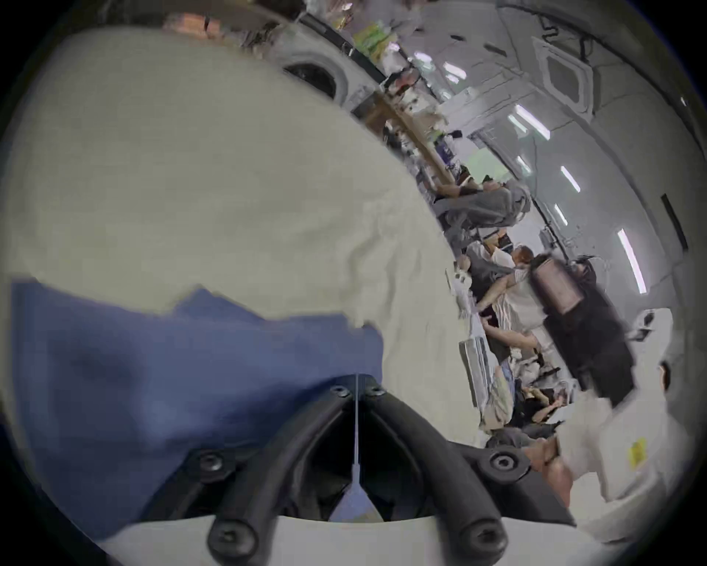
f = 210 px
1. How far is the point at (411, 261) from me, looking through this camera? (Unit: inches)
approx. 15.2 in
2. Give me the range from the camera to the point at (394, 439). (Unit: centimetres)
approx. 6.2 cm
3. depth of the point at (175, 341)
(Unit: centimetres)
approx. 8.7 cm
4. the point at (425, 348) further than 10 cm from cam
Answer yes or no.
yes
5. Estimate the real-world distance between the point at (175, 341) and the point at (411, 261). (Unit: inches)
approx. 14.6 in
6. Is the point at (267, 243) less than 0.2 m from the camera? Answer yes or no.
yes
